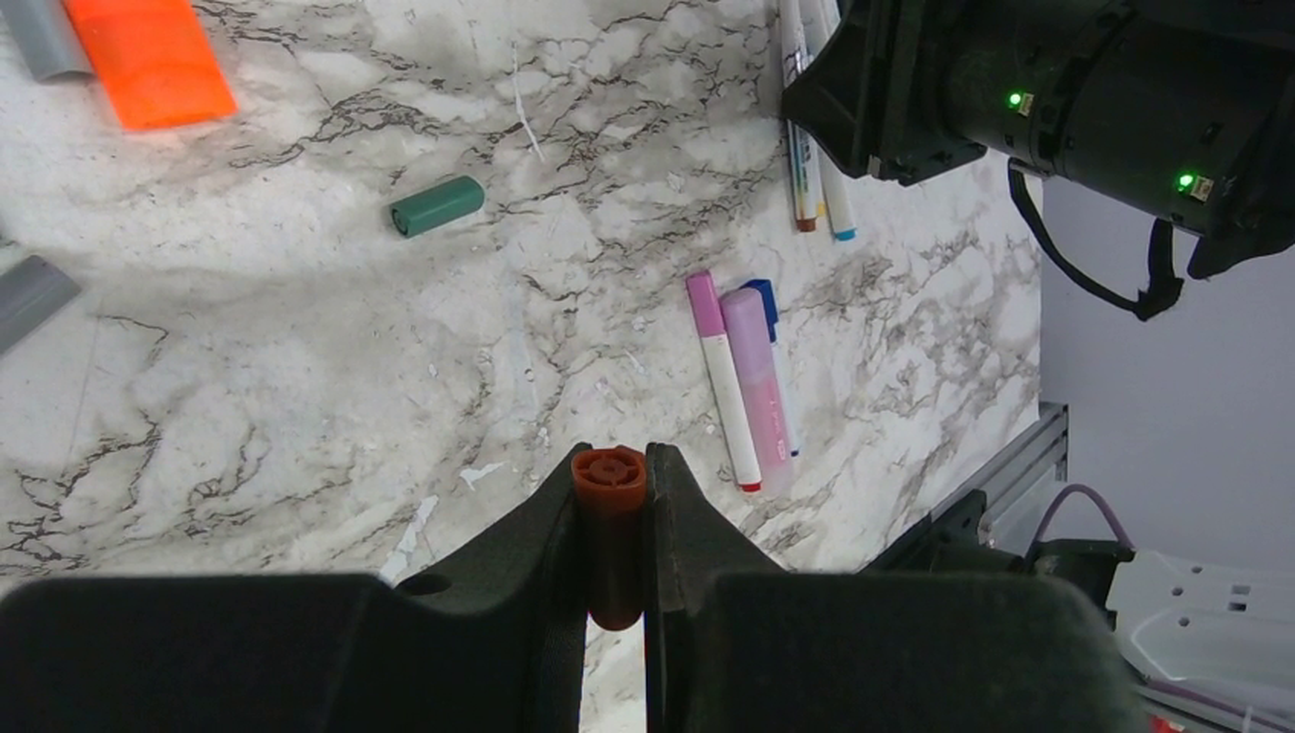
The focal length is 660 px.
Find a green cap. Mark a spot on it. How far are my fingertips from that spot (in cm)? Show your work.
Where the fingertips would meet: pixel (621, 457), depth ≈ 14.9 cm
Green cap: pixel (451, 199), depth ≈ 22.5 cm
Forward = object depth - fingertip depth = 22.5 - 14.9 = 7.6 cm
Right of the fingertips ≈ -6.2 cm
Down from the fingertips ≈ -7.8 cm
Distance = sqrt(forward^2 + right^2 + down^2) = sqrt(7.6^2 + (-6.2)^2 + (-7.8)^2) = 12.5 cm
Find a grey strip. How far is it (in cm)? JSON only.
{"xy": [51, 54], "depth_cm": 15.5}
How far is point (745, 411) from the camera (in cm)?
34.4
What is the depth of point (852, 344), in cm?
42.6
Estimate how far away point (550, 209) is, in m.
0.263
